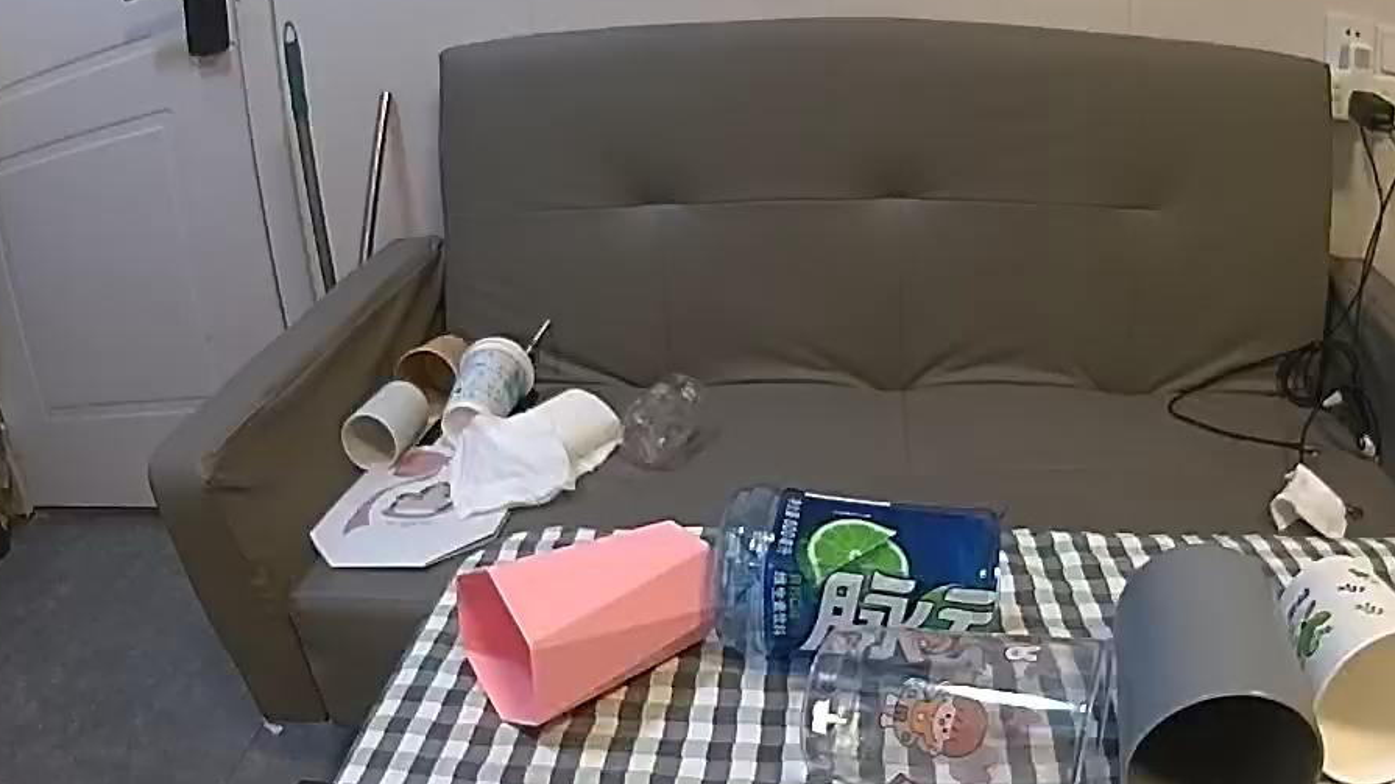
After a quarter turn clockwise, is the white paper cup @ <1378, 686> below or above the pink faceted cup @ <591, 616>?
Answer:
Below
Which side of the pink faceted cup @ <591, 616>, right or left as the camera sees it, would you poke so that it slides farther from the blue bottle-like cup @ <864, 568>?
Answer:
Right
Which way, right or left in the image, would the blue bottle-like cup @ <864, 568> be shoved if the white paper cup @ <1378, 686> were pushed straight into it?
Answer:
Left
